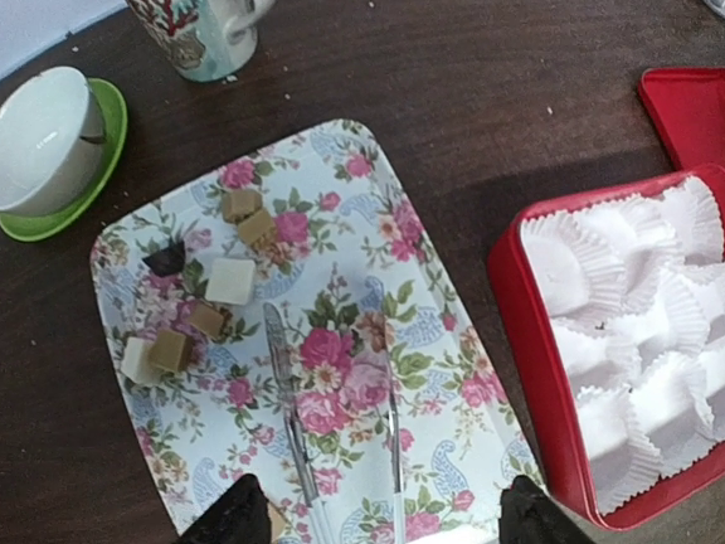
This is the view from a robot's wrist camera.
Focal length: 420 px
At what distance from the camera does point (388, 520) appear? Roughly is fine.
~0.22 m.
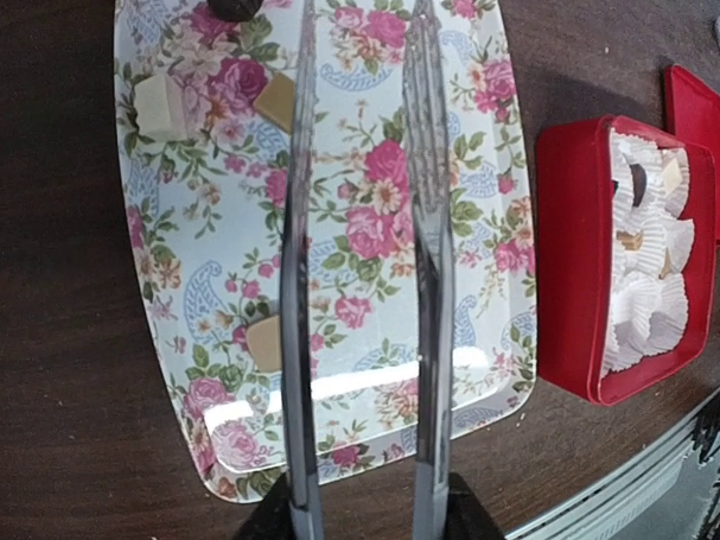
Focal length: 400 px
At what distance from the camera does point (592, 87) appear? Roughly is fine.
~0.25 m.
